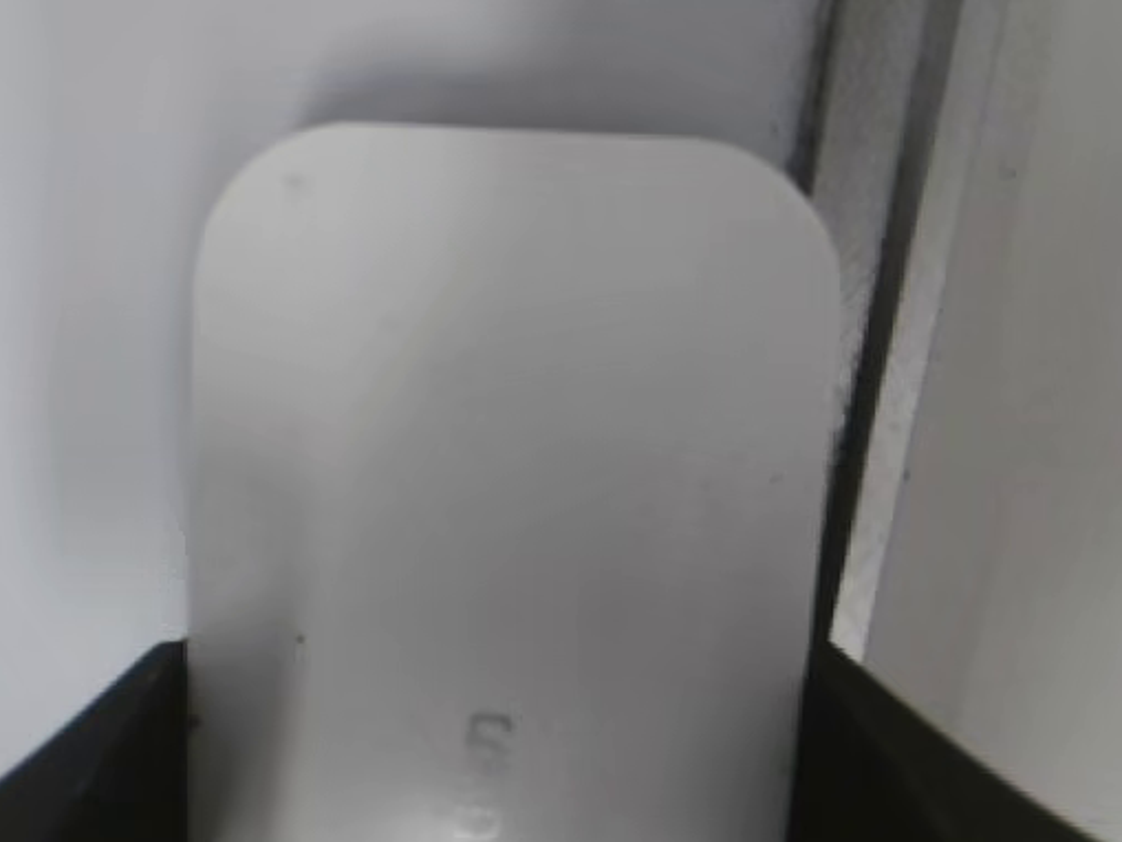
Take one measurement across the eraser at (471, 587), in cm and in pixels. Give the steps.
Actual size ≈ 5.9 cm
Edges: (192, 585), (811, 591)
Size in the image = sqrt((811 - 192)^2 + (591 - 585)^2) = 619 px
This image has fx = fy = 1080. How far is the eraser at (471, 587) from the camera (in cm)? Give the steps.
Distance from the camera = focal length * actual size / size in the image = 1080 * 5.9 / 619 = 10.3 cm
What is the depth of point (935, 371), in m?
0.149
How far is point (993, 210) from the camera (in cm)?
14.3
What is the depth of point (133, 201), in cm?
14.6
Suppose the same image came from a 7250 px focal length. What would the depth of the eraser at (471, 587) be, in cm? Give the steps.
Distance from the camera = focal length * actual size / size in the image = 7250 * 5.9 / 619 = 69.1 cm
